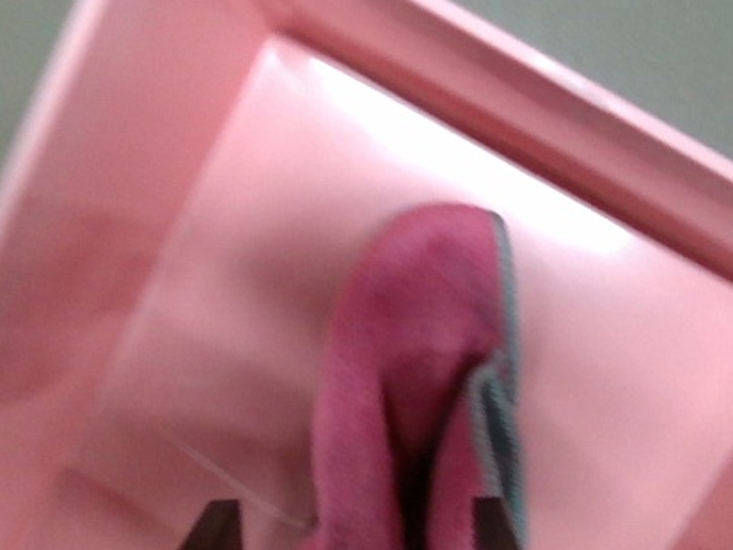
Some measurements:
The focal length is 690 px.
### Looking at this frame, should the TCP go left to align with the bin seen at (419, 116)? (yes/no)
No

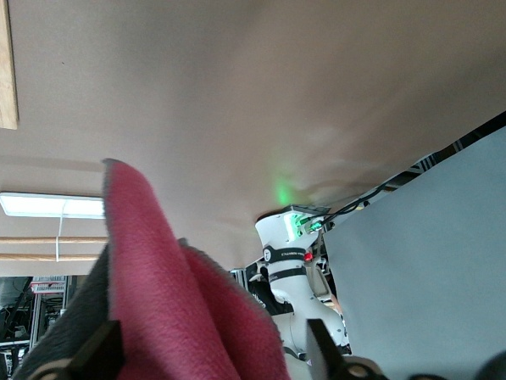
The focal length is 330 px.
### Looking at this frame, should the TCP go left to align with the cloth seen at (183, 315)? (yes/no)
Yes

